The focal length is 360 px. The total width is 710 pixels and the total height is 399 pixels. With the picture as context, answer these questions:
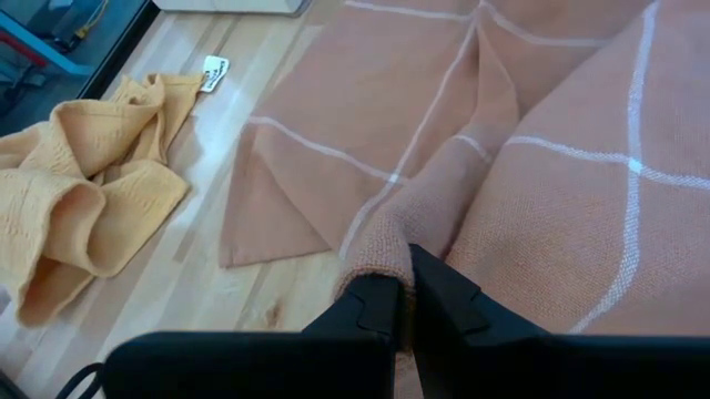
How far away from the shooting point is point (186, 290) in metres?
0.321

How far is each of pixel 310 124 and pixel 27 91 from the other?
3.376 m

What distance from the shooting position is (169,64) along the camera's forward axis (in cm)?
49.3

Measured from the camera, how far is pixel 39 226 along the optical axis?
324 millimetres

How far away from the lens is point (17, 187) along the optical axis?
1.121 feet

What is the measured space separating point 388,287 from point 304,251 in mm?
223

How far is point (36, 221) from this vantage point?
0.329m

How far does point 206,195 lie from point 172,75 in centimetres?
20.7

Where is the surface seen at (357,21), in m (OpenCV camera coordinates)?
(0.000, -0.188, 0.370)

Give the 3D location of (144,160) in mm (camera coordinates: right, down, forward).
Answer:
(-231, -47, 386)

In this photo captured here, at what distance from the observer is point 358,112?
319mm

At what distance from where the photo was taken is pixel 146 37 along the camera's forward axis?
1.811 feet

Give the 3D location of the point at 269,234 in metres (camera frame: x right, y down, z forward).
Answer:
(-0.078, 0.027, 0.314)

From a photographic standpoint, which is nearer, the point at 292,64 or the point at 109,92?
the point at 292,64

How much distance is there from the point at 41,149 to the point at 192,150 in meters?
0.151

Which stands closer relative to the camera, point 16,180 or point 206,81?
point 16,180

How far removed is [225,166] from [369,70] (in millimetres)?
174

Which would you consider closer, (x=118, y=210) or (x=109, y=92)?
(x=118, y=210)

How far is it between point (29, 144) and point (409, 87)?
0.457 m

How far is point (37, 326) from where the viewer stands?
1.118 feet

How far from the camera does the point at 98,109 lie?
395mm
